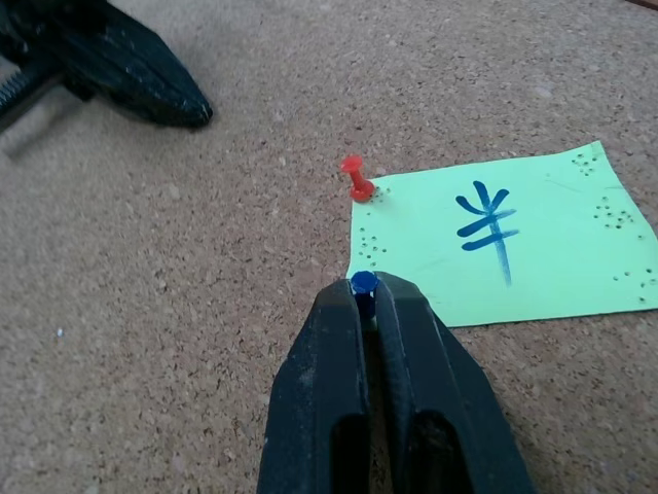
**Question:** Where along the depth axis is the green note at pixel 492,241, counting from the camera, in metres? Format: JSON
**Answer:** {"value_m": 0.110}

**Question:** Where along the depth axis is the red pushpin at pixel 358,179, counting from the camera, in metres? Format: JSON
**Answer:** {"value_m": 0.122}

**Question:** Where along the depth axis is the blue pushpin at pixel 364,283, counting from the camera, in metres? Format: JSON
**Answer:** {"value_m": 0.094}

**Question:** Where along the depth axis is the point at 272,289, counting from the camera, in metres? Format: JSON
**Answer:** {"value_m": 0.115}

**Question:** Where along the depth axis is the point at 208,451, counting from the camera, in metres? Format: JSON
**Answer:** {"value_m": 0.094}

